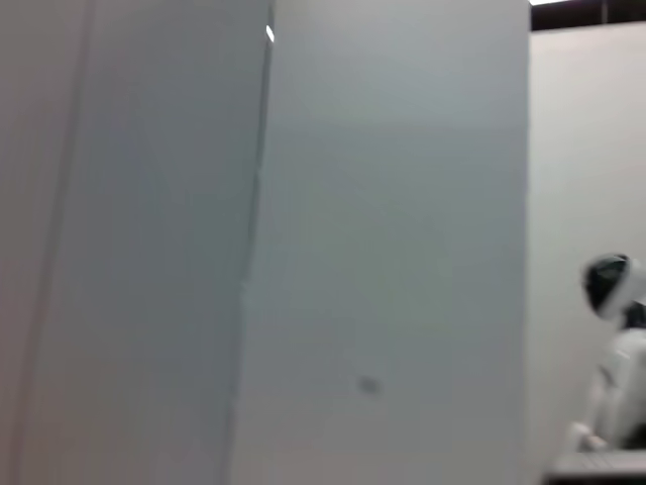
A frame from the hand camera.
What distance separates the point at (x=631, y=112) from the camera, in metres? Roughly 2.698m.
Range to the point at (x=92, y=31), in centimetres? Around 59.9cm.
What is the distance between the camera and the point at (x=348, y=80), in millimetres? Approximately 964mm.
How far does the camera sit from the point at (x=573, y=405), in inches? Approximately 97.9in.
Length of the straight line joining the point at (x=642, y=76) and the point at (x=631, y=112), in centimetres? About 17.9cm.
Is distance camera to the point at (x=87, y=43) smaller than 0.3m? Nope.
